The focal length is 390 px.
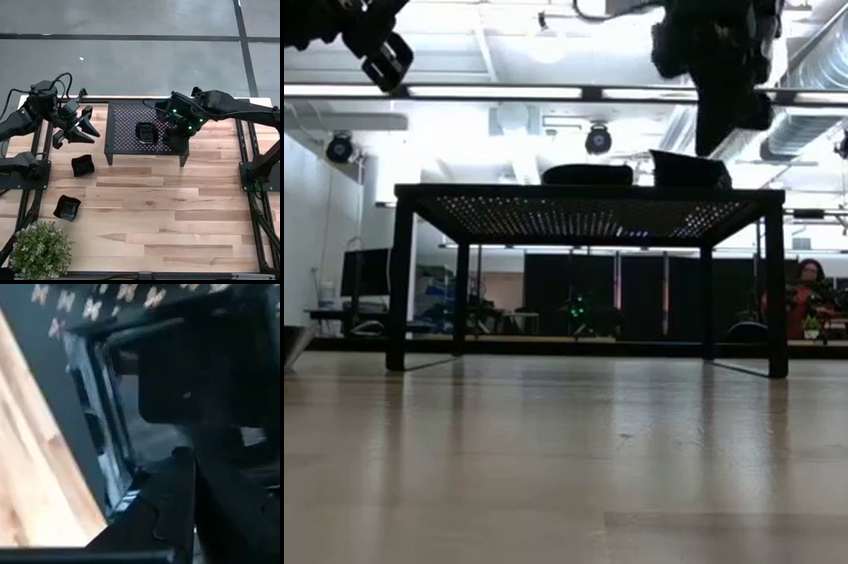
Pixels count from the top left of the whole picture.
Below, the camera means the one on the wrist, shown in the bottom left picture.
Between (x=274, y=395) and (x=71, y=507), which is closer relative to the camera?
(x=274, y=395)

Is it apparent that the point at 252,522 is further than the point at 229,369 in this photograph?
No

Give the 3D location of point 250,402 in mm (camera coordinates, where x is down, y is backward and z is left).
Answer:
(-8, -139, -40)

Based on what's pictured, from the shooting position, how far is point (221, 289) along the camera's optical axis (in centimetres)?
14.2

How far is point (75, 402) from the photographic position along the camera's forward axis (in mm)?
158

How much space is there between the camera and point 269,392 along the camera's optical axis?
139 mm

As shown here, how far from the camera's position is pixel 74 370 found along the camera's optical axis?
0.514ft

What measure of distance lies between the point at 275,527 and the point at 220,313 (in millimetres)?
96

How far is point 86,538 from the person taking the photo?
33.1 centimetres

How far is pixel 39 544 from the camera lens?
1.112 ft

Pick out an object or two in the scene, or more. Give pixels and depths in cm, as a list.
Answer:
- square plate [207,382]: 14.0 cm

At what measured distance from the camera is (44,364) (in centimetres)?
15.9

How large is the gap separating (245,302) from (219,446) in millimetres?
54

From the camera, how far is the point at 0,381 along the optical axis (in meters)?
0.329

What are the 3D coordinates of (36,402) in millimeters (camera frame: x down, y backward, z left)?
(-18, -325, 84)

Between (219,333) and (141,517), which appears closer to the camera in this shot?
(141,517)
